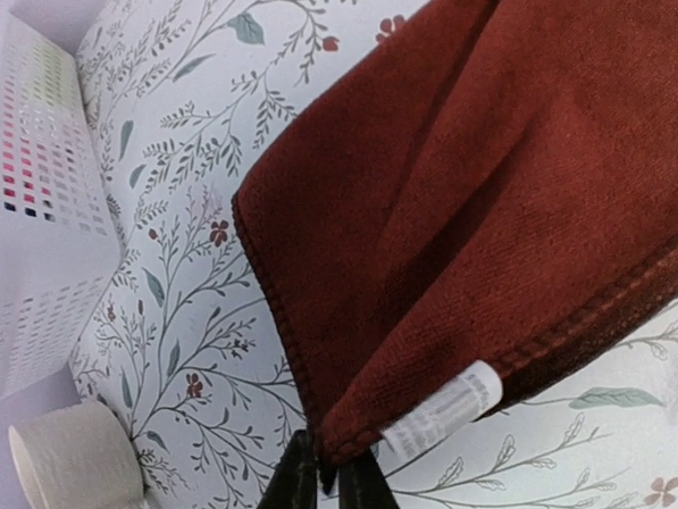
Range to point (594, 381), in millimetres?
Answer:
106
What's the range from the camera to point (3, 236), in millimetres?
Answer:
141
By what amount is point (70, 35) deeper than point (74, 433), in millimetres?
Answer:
98
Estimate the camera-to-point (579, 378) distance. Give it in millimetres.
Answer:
109
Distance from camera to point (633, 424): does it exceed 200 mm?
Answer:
Nope
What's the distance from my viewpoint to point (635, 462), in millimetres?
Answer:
95
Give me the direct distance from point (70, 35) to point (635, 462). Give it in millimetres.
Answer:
563
